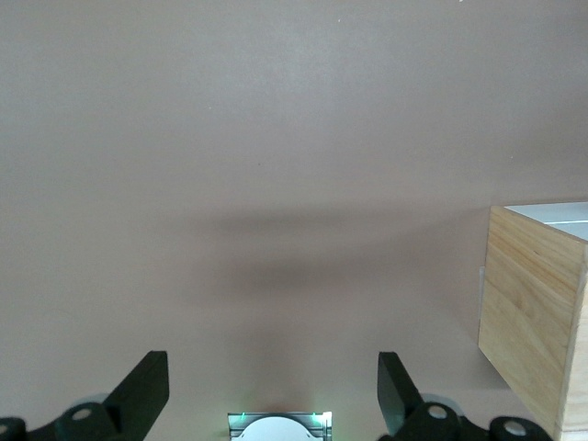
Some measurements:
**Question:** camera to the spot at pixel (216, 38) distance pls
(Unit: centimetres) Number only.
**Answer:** 49.2

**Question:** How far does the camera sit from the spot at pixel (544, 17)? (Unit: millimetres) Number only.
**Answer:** 482

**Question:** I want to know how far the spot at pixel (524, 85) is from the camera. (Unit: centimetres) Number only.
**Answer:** 50.6

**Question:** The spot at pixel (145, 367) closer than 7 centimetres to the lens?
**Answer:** no

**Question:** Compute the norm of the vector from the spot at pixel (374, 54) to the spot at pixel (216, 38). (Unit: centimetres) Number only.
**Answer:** 22.1

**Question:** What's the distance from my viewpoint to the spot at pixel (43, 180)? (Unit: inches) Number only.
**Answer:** 21.7

